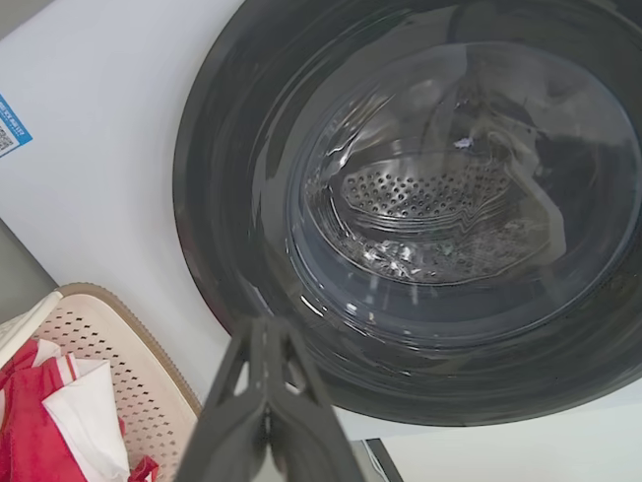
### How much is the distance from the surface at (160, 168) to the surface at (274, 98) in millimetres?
Approximately 134 millimetres.

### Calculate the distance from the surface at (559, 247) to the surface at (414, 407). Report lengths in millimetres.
Approximately 230 millimetres.

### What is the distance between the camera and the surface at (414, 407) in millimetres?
Approximately 552 millimetres.

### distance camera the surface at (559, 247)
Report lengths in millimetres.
Approximately 495 millimetres.

